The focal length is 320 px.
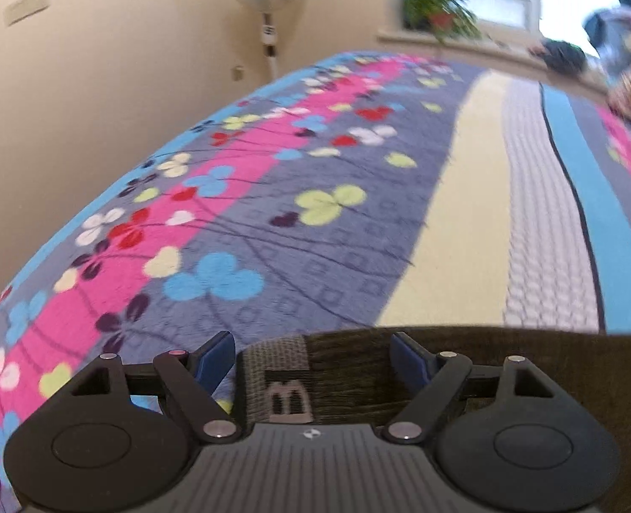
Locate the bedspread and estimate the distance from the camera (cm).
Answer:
(280, 181), 36.9 cm

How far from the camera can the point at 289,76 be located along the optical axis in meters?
0.78

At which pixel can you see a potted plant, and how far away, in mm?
(442, 11), 1261 mm

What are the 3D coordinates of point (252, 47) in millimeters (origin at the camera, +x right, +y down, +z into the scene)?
(-363, -1210, 1512)

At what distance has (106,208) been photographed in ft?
1.21

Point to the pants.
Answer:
(478, 346)

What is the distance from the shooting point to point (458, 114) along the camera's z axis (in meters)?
0.51

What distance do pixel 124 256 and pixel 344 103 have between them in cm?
47.5

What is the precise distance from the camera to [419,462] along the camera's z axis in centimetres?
4.8

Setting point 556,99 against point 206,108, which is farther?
point 206,108

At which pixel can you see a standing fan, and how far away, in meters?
(270,28), 1.379 meters

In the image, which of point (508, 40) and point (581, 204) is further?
point (508, 40)

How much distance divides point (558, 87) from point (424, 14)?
84.6cm

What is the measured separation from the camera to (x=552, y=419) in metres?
0.05

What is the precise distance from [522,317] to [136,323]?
31.6cm

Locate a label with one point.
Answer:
(280, 376)

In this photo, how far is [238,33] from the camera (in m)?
1.41

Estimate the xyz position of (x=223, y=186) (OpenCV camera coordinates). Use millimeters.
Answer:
(-113, -87, 372)

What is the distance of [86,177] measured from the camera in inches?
40.99

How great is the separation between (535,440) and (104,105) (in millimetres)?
1487

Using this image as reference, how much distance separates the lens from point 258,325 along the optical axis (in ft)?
0.74

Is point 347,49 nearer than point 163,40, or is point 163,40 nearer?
point 163,40
